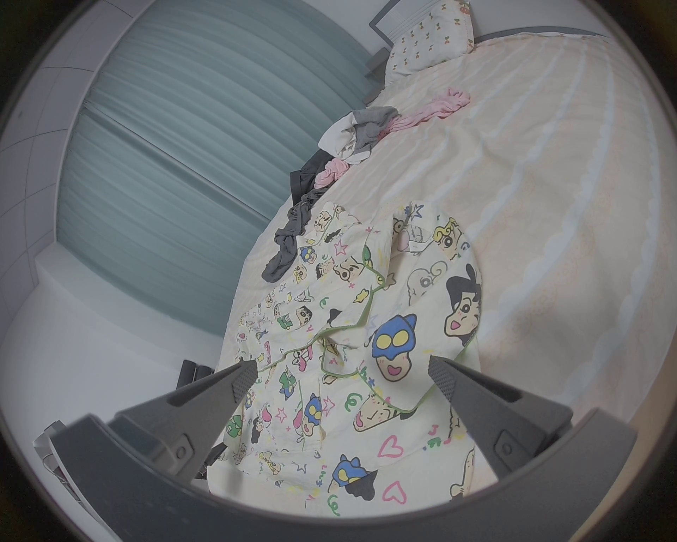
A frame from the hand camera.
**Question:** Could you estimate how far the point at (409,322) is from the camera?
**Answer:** The point at (409,322) sits about 128mm away.

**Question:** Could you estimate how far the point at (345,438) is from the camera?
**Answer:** The point at (345,438) sits about 134mm away.

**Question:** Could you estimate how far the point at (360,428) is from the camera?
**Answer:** The point at (360,428) sits about 129mm away.

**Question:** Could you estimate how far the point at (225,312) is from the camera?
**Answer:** The point at (225,312) sits about 1907mm away.

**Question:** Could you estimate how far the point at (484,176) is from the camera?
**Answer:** The point at (484,176) sits about 161mm away.

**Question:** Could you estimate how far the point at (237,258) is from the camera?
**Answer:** The point at (237,258) sits about 1619mm away.

